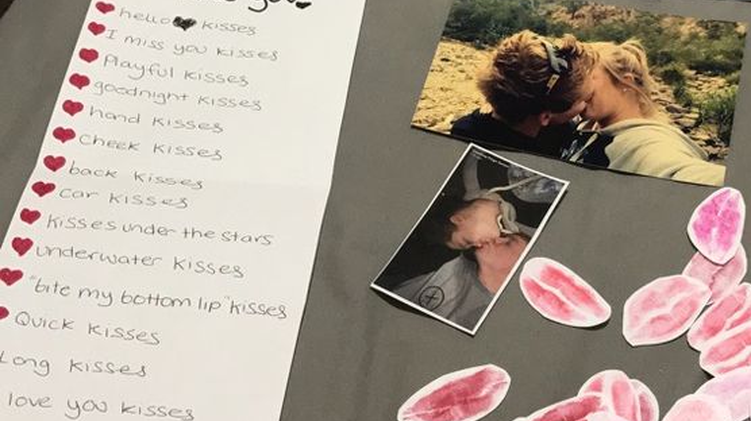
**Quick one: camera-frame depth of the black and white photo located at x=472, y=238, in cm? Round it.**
68 centimetres

